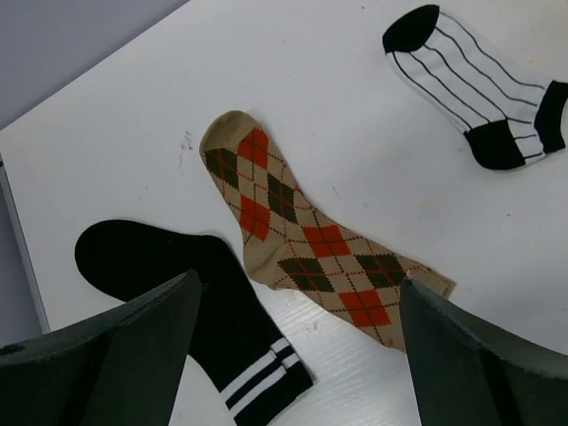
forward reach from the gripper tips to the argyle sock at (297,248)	15.3 centimeters
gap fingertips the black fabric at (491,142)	28.0 centimeters
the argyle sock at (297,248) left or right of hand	left
